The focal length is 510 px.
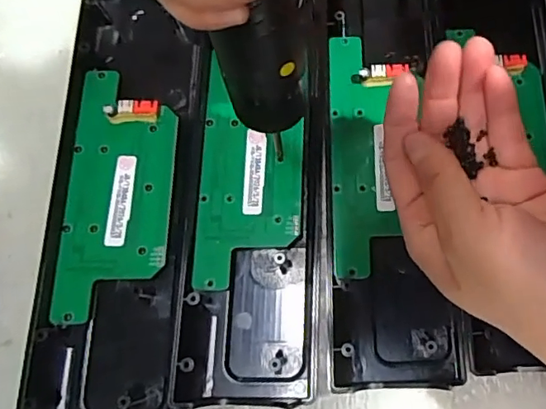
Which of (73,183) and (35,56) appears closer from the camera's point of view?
(73,183)

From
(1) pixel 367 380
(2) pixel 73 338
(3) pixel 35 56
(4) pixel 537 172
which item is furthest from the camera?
(3) pixel 35 56

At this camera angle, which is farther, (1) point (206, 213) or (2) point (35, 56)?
(2) point (35, 56)

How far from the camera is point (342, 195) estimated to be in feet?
0.907

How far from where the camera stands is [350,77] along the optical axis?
0.288 m

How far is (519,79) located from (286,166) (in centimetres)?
14.4

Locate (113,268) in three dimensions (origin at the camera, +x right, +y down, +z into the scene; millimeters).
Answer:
(-80, 32, 284)

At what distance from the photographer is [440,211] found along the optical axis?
0.195m

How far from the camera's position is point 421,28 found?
0.308 m

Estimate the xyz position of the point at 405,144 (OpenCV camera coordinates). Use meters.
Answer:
(0.059, -0.026, 0.218)

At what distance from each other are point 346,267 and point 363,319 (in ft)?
0.095

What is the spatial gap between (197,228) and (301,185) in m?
0.059

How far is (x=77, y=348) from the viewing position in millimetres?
283

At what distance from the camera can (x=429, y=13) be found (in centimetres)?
30.6

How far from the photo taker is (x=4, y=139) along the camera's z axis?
0.320m

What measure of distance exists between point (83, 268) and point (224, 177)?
0.276 feet

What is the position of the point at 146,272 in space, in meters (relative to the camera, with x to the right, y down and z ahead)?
(-0.063, 0.034, 0.281)

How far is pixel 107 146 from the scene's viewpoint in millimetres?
299

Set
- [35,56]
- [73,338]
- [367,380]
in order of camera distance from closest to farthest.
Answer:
[367,380]
[73,338]
[35,56]

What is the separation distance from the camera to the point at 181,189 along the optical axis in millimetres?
289

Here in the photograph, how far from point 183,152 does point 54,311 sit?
0.333ft

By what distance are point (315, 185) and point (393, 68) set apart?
0.262ft

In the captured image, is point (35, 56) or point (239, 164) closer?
point (239, 164)
